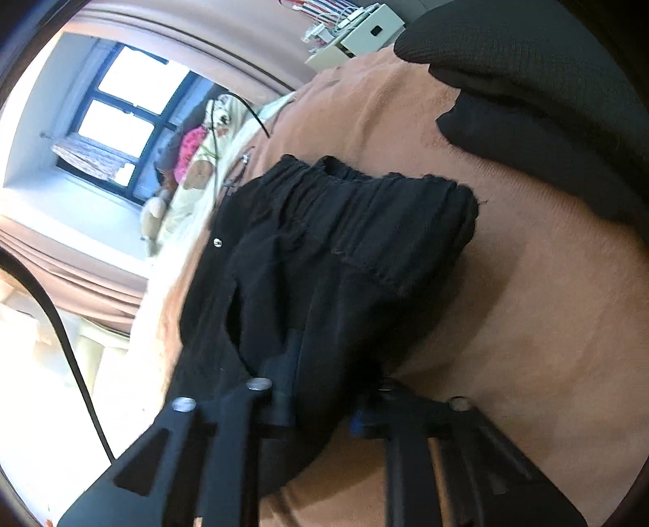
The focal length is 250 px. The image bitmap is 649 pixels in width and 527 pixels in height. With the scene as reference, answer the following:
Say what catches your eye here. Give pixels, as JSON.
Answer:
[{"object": "waistband", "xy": [377, 194]}]

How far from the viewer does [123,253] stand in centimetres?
132.8

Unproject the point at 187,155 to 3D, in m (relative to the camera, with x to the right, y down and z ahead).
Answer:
(-0.699, -0.619, 1.082)

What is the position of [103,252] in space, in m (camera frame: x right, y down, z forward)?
(-1.450, -0.159, 1.235)

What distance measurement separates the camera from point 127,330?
146.9 centimetres

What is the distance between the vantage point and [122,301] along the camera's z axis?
4.555 ft

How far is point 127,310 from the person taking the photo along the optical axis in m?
1.431

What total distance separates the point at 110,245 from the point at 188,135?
0.896m

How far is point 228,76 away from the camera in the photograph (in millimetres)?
1020

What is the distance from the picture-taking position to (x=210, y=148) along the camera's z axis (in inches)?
40.20

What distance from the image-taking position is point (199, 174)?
104.4cm

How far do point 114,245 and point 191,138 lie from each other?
895 millimetres

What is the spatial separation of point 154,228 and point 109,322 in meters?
0.947

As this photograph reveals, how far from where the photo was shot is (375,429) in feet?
0.221
